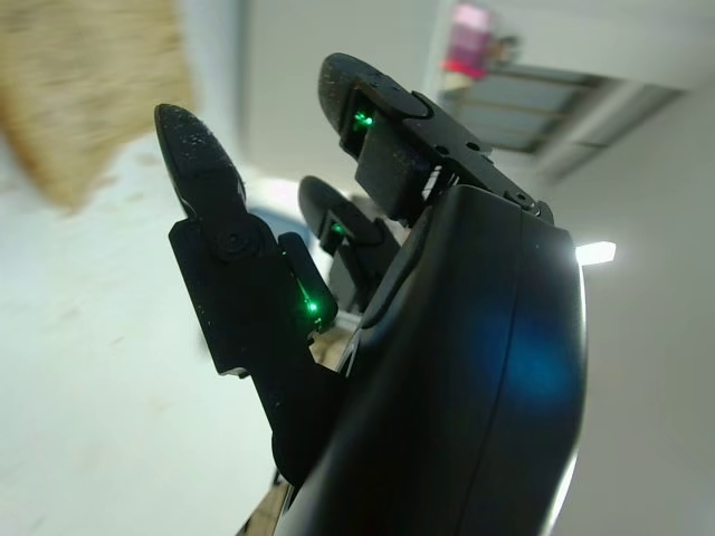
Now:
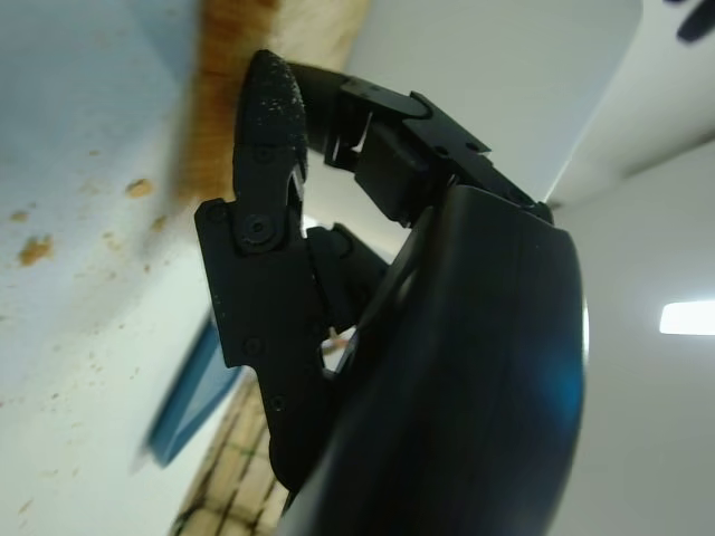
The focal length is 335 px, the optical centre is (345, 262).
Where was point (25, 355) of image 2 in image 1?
[86, 264]
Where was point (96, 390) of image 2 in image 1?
[139, 293]
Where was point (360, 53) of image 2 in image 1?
[262, 57]
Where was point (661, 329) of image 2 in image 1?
out of view
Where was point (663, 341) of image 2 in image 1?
out of view
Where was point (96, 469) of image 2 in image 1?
[163, 346]
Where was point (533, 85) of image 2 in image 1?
[387, 30]
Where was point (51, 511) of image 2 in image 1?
[137, 361]
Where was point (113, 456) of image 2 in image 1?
[174, 342]
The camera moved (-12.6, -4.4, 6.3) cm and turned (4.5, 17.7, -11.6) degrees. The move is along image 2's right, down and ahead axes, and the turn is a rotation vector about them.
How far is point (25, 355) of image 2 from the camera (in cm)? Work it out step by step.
Same point in image 1: (86, 264)
Lens distortion: small
Corrected for the turn = (86, 264) rotated by (-4.5, -17.7, 11.6) degrees = (-134, 211)
Disparity in x = -134 - 25 = -159 px
Pixels from centre = -134 - 345 = -479 px
Depth = (focal length * move right - pixels from centre * move ahead) / disparity = (335 * (-12.6) - (-479) * 6.3) / (-159) = (-4221 - (-3017.7)) / (-159) = -1203.3 / (-159) = 7.6 cm
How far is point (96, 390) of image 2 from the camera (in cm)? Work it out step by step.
Same point in image 1: (139, 293)
Lens distortion: small
Corrected for the turn = (139, 293) rotated by (-4.5, -17.7, 11.6) degrees = (-52, 265)
Disparity in x = -52 - 96 = -148 px
Pixels from centre = -52 - 345 = -397 px
Depth = (focal length * move right - pixels from centre * move ahead) / disparity = (335 * (-12.6) - (-397) * 6.3) / (-148) = (-4221 - (-2501.1)) / (-148) = -1719.9 / (-148) = 11.6 cm
